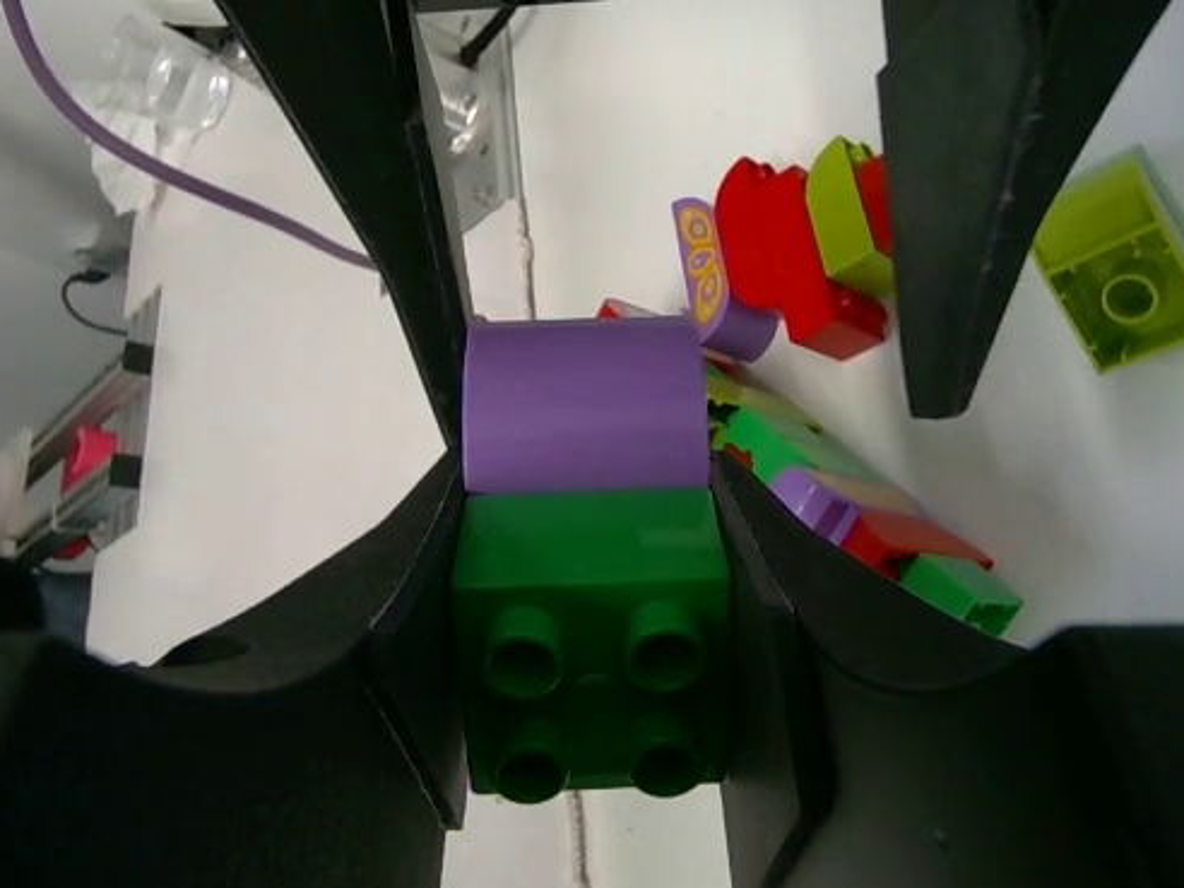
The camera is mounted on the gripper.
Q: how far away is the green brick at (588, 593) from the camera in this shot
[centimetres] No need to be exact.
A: From the lens, the green brick at (588, 593) is about 10 centimetres away.
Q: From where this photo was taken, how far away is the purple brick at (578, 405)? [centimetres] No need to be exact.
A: Seen from the camera, the purple brick at (578, 405) lies at a depth of 12 centimetres.
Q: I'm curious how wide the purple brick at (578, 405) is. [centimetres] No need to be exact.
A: To fit around the purple brick at (578, 405), the fingers should spread 3 centimetres.
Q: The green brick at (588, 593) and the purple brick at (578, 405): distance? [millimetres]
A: From the green brick at (588, 593) to the purple brick at (578, 405) it is 27 millimetres.
